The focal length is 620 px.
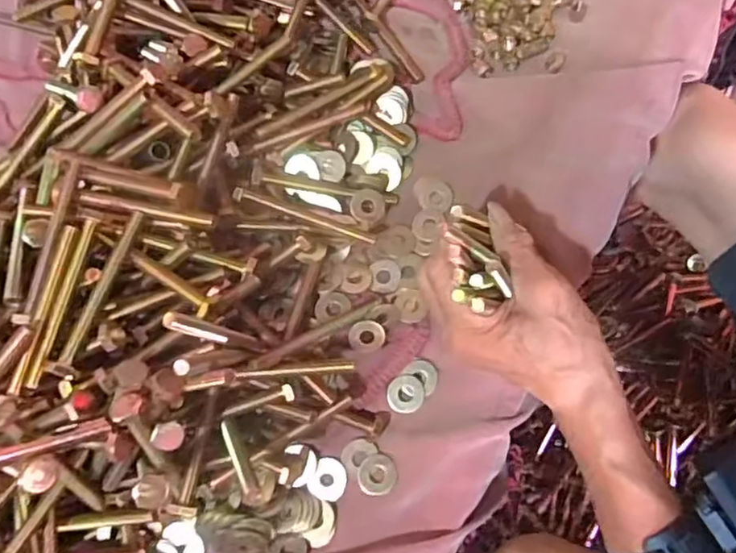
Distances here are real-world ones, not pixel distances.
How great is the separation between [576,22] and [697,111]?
0.472ft

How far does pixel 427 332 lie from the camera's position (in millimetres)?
425

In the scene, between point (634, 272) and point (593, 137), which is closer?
point (593, 137)

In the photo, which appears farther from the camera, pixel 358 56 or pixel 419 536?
pixel 358 56

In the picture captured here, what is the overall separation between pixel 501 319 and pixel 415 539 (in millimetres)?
159

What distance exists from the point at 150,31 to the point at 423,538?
39.9 centimetres

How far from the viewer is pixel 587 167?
453mm

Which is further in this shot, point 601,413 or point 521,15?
point 521,15

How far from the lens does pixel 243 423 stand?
16.31 inches

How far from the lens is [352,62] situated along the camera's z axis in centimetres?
49.4

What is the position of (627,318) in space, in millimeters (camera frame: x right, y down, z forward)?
(315, 50, 727)

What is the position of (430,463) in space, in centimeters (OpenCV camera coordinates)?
(4.2, 12.3, 40.9)

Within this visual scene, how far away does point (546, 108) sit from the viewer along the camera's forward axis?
463mm

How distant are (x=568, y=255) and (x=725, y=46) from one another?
0.476m

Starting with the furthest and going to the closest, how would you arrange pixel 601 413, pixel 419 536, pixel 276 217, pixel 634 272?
pixel 634 272 > pixel 276 217 > pixel 419 536 > pixel 601 413

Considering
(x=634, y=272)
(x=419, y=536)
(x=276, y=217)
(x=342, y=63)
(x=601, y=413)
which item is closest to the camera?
(x=601, y=413)

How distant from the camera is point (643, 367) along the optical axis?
27.03 inches

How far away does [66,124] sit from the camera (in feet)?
1.447

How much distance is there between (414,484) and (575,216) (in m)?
0.220

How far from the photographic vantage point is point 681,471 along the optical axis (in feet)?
2.198

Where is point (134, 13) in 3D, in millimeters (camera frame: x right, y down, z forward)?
(-166, -188, 449)

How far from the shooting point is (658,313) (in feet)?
2.355

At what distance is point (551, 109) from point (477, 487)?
0.927 ft
